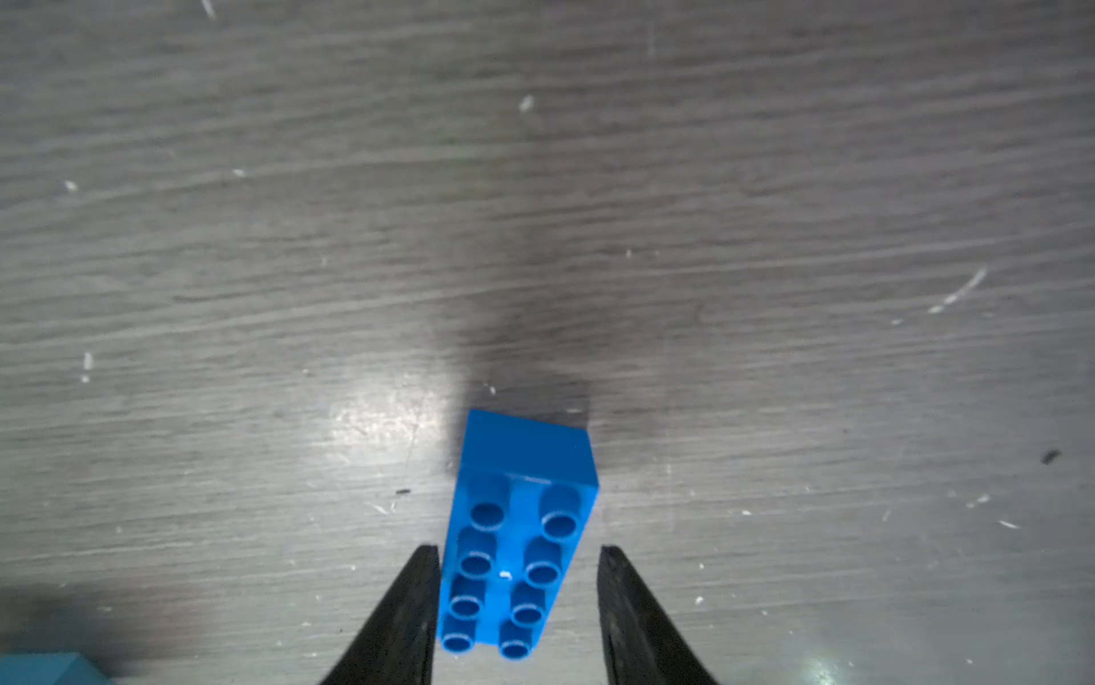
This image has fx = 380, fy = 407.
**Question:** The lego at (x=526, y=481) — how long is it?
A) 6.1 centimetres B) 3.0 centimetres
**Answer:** A)

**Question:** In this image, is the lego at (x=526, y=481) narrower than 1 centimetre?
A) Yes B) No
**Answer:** B)

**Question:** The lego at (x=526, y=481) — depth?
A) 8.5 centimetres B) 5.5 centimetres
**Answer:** A)

